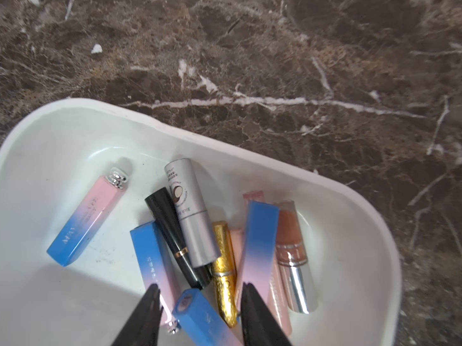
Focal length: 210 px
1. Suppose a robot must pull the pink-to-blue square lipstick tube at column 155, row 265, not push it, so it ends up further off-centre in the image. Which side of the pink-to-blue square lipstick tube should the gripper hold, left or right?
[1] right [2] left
2
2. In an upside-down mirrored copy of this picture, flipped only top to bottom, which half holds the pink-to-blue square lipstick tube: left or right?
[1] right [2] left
2
